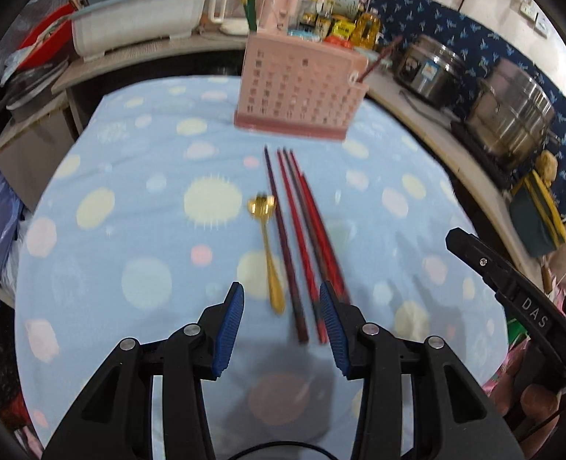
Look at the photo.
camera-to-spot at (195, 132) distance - 0.281 metres
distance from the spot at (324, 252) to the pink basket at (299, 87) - 0.218 metres
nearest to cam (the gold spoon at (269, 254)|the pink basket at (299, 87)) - the gold spoon
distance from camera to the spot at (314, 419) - 0.134 metres
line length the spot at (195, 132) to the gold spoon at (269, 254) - 0.206 metres
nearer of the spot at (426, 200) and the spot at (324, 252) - the spot at (324, 252)
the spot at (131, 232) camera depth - 0.184 metres
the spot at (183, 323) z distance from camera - 0.156 metres
